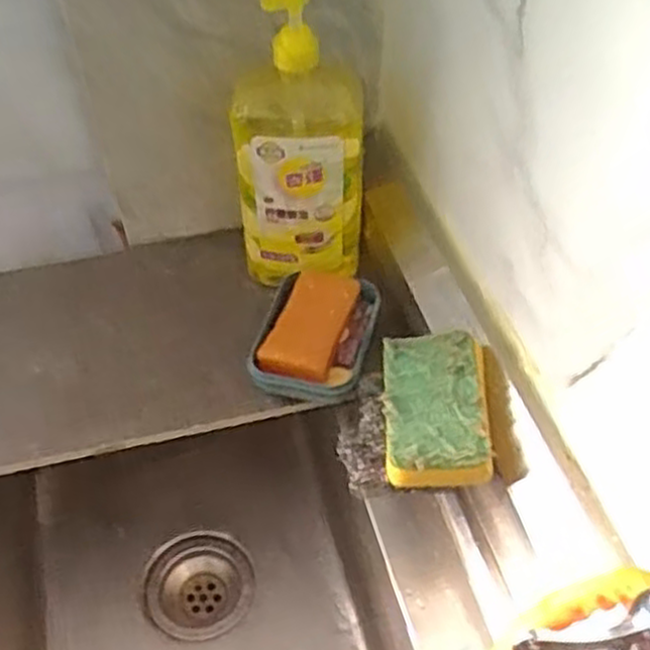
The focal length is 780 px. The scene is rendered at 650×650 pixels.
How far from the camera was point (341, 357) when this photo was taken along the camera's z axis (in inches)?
27.08

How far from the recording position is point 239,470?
883 mm

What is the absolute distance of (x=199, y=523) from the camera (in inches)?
33.40

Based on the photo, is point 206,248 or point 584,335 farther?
point 206,248

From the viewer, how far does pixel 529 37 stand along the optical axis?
1.584 ft

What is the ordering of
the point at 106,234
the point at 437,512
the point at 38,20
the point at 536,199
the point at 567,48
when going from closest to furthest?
the point at 567,48
the point at 536,199
the point at 437,512
the point at 38,20
the point at 106,234

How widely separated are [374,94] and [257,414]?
0.340 metres

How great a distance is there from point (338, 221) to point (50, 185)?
1.534ft

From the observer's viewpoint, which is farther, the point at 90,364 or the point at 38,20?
the point at 38,20

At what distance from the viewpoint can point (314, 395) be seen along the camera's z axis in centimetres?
66.7

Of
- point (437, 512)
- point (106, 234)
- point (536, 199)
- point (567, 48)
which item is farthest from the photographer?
point (106, 234)

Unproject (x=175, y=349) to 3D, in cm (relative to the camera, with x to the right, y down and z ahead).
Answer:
(-14.1, 2.3, 73.3)

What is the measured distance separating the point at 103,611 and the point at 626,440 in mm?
537

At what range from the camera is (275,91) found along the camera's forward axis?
0.663 m

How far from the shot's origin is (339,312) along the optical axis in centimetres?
71.5

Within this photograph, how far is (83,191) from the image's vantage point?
101.7 cm

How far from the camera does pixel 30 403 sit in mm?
680

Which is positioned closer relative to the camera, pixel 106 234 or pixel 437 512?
pixel 437 512

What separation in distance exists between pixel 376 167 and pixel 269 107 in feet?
0.602

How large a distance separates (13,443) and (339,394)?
0.276 m

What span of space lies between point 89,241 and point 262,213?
44.5cm

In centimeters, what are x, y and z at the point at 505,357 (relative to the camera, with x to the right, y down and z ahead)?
(13.2, 2.4, 58.4)

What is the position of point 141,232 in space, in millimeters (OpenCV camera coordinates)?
(-203, -102, 864)
